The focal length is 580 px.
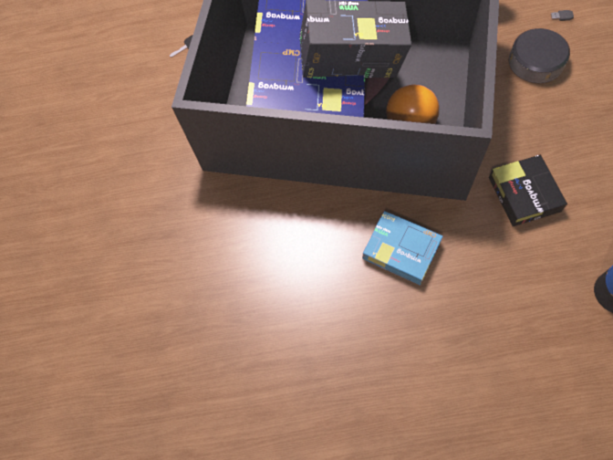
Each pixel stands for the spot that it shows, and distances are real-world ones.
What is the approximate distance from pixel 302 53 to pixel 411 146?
0.658ft

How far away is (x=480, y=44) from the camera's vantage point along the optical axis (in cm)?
81.4

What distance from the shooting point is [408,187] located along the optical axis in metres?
0.84

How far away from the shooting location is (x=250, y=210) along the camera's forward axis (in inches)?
34.09

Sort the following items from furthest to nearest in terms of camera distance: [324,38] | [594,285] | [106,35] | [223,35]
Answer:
[106,35], [223,35], [594,285], [324,38]

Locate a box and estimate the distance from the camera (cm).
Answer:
(354, 38), 73.2 cm

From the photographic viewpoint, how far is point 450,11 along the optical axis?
900 millimetres

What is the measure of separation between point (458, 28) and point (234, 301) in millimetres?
557

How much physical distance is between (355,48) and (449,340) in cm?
39.9

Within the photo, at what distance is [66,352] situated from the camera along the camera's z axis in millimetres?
801

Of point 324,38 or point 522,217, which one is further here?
point 522,217

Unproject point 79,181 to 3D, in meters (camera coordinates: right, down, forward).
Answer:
(-0.358, -0.077, 0.908)

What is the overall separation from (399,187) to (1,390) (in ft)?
2.04

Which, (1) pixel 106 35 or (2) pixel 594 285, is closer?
(2) pixel 594 285

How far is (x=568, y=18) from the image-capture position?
0.95 meters

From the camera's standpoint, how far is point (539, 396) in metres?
0.73

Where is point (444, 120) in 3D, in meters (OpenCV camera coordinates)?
(0.213, -0.170, 0.899)

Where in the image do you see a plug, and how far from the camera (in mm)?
(562, 15), 954 mm

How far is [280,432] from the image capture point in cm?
74.0
